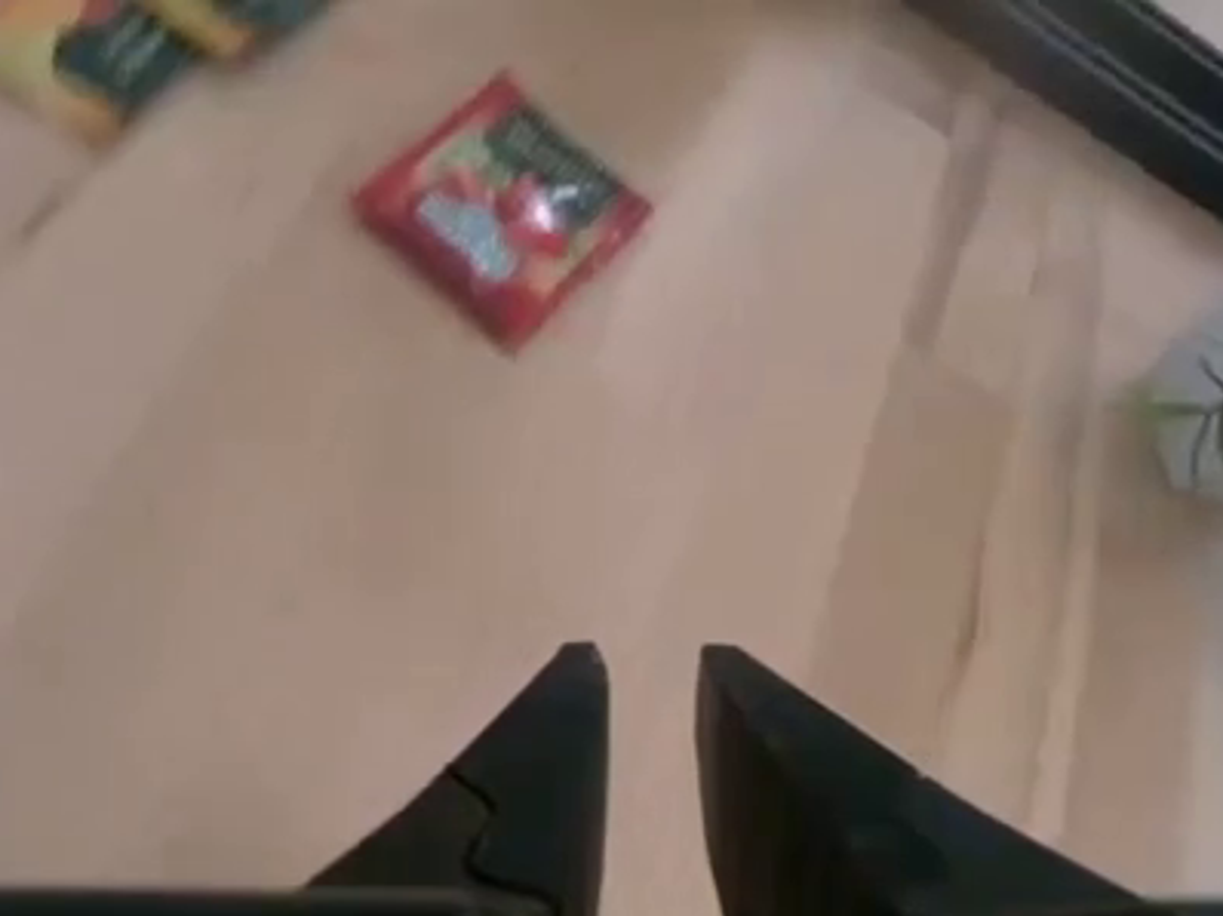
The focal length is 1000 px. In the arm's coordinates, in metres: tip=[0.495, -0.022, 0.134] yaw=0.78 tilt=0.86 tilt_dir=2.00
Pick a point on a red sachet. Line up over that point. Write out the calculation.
Red sachet: pixel (499, 204)
Going straight down, the gripper lands at: (377, 871)
Gap right in the picture ≈ 0.019 m
Gap up in the picture ≈ 0.192 m
Picture right, in the arm's axes = (cos(yaw), sin(yaw)) = (cos(0.78), sin(0.78)) = (0.711, 0.703)
Picture up, in the arm's axes = (-sin(yaw), cos(yaw)) = (-0.703, 0.711)
Move = gap right · picture right + gap up · picture up = 0.019 · (0.711, 0.703) + 0.192 · (-0.703, 0.711) = (-0.121, 0.150) m
New position = tip + move = (0.495, -0.022) + (-0.121, 0.150) = (0.374, 0.128) m
Distance to move = √((-0.121)² + 0.150²) = 0.193 m
Lined up already (within 0.02 m)? 0.193 ≥ 0.02, so no
